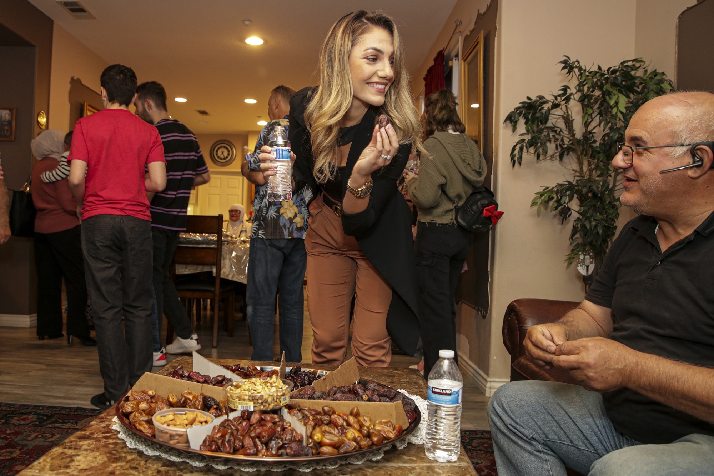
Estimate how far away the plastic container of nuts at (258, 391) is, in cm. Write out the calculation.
Endpoints: (224, 390), (292, 385)
True size ≈ 12.6 cm
Size in the image = √((292 - 224)² + (390 - 385)²) = 68 px
Focal length ≈ 530 px
Distance = focal length · true size / size in the image = 530 · 12.6 / 68 = 98.2 cm
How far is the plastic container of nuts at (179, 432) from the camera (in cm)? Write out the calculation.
Endpoints: (152, 418), (211, 421)
True size ≈ 10.2 cm
Size in the image = √((211 - 152)² + (421 - 418)²) = 59 px
Distance = focal length · true size / size in the image = 530 · 10.2 / 59 = 91.6 cm
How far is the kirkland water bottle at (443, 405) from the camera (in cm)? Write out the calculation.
Endpoints: (446, 349), (441, 462)
True size ≈ 21.4 cm
Size in the image = √((446 - 441)² + (462 - 349)²) = 113 px
Distance = focal length · true size / size in the image = 530 · 21.4 / 113 = 100.4 cm
